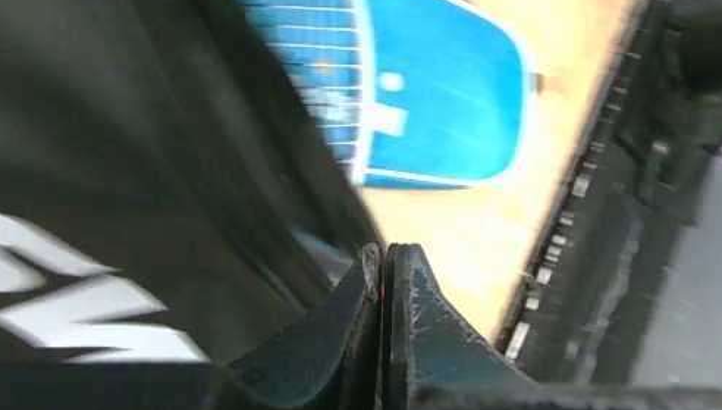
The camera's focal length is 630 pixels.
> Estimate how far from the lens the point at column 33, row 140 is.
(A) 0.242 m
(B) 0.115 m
(A)
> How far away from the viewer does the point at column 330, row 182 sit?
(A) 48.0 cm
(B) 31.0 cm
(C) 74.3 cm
(B)
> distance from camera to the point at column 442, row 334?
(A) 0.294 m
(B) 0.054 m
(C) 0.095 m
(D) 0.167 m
(C)
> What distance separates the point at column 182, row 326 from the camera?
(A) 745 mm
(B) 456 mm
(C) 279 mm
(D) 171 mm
(C)
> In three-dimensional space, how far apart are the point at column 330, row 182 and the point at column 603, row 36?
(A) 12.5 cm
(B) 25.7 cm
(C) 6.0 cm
(B)
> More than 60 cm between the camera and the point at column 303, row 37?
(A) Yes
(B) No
(B)
